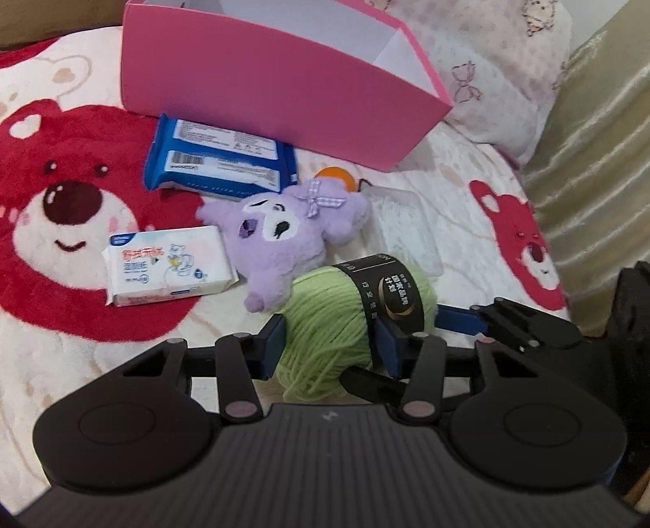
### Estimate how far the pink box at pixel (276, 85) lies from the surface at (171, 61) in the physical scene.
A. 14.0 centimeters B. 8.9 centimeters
B

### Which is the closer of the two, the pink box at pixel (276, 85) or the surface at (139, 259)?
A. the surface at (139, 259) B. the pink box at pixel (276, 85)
A

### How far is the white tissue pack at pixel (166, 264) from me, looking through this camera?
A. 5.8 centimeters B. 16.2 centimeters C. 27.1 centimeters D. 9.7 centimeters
B

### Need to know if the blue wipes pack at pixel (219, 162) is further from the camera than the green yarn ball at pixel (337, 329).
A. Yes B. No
A

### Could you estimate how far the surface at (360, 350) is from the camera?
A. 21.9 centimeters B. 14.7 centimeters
B

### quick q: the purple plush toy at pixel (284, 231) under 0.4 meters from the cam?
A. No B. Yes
B

